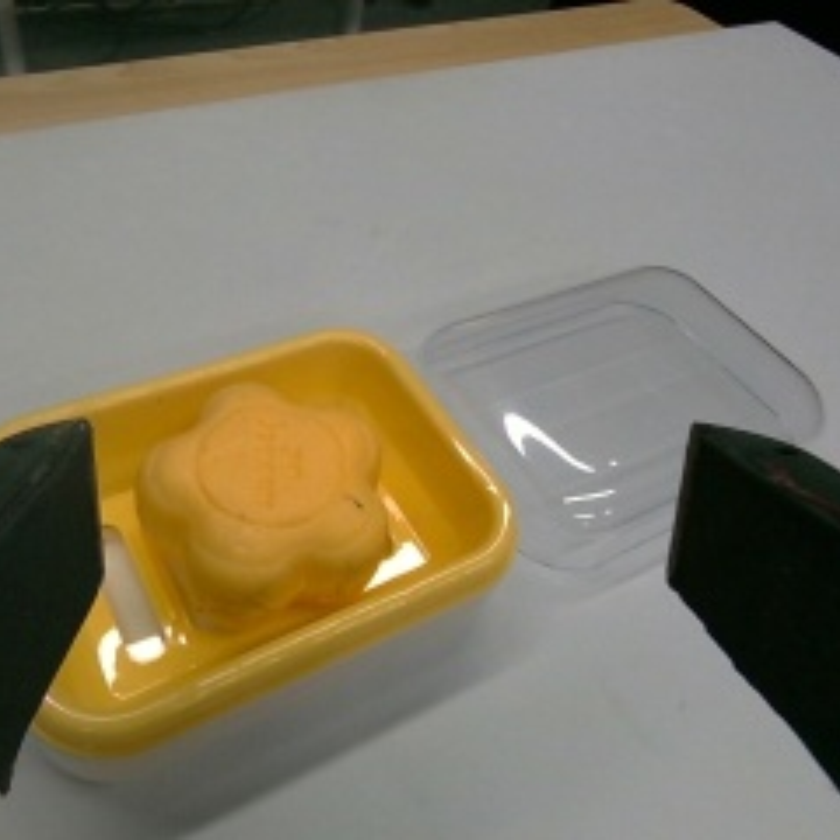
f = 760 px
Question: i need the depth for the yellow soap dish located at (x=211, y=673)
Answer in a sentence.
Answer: I'd say 16.4 cm.

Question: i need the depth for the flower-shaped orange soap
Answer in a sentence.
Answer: I'd say 18.3 cm.

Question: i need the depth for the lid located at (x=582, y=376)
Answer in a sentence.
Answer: I'd say 28.8 cm.

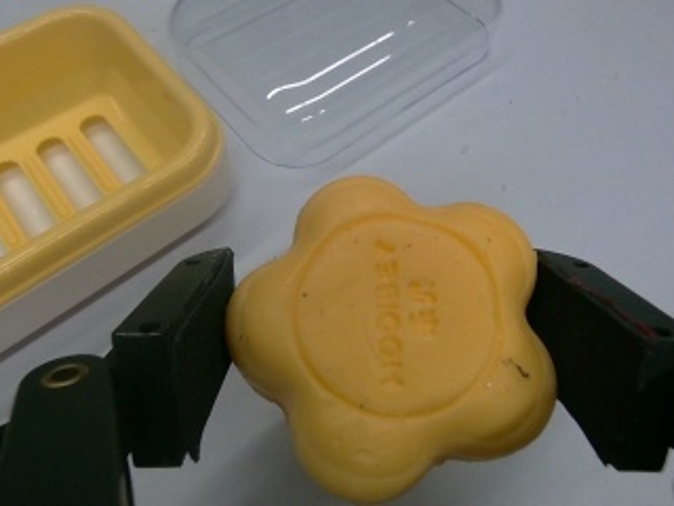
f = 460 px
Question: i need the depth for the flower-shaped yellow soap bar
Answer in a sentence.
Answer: I'd say 7.4 cm.

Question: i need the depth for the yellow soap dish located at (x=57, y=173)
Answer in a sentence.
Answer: I'd say 16.7 cm.

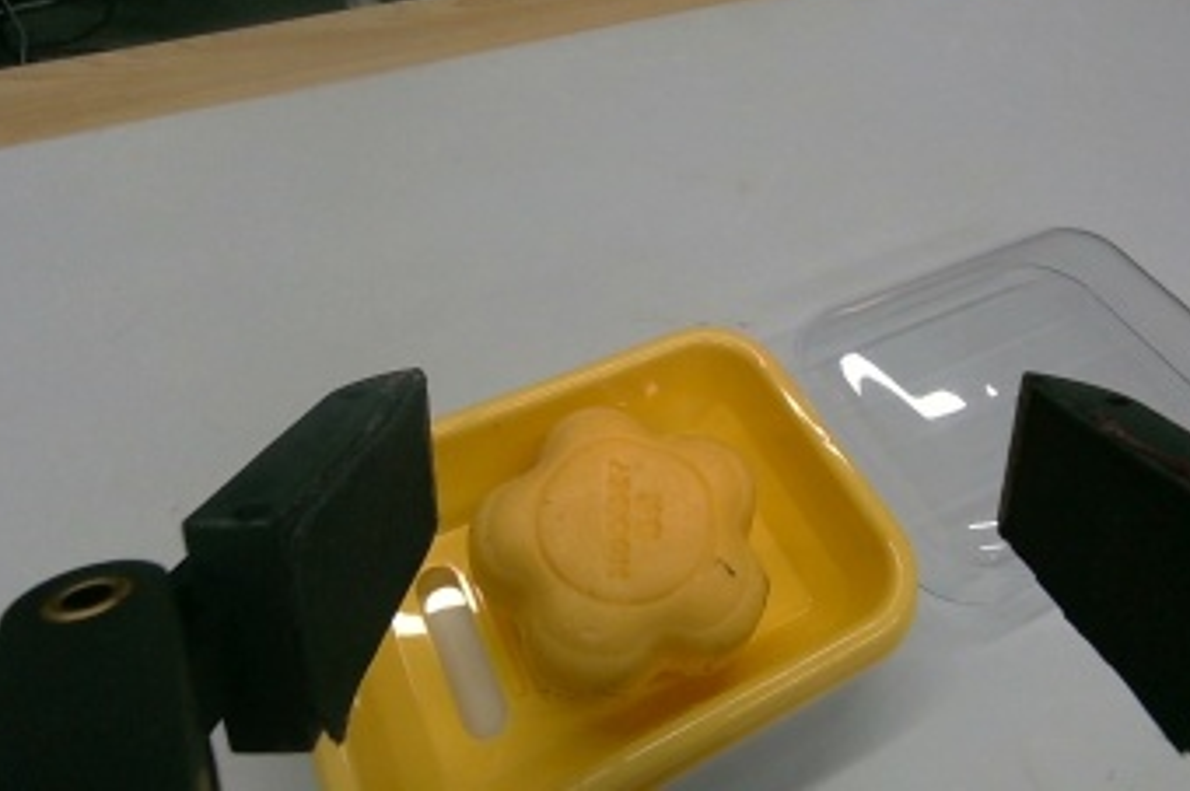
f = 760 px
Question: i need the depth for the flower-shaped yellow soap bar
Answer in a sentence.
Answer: I'd say 15.4 cm.

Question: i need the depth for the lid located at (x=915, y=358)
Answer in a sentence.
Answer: I'd say 24.9 cm.

